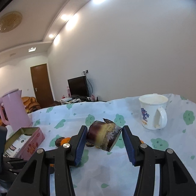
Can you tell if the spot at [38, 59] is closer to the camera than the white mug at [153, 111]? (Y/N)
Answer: N
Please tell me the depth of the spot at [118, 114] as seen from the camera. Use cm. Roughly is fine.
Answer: It's about 37 cm away.
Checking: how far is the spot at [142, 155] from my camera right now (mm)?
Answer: The camera is 61 mm from the spot at [142, 155].
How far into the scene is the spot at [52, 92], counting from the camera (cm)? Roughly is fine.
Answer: Its depth is about 413 cm.
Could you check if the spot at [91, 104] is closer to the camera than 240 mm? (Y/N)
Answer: N
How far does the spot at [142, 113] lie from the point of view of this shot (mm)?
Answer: Around 267 mm.
